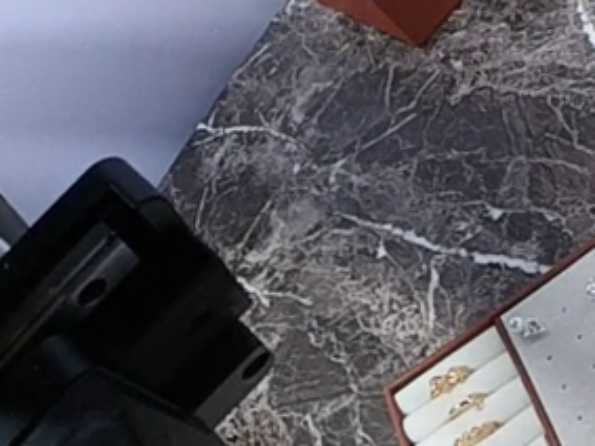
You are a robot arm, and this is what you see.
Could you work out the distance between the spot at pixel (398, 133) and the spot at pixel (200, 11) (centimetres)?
Estimated: 29.4 centimetres.
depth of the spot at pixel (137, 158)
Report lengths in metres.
Close to 0.673 metres.
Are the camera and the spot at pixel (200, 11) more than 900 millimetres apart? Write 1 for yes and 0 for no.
0
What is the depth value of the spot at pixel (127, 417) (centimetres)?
10.0 centimetres from the camera.
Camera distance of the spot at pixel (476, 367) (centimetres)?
About 28.3 centimetres.
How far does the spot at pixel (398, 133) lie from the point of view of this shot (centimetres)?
Somewhere near 43.6 centimetres.
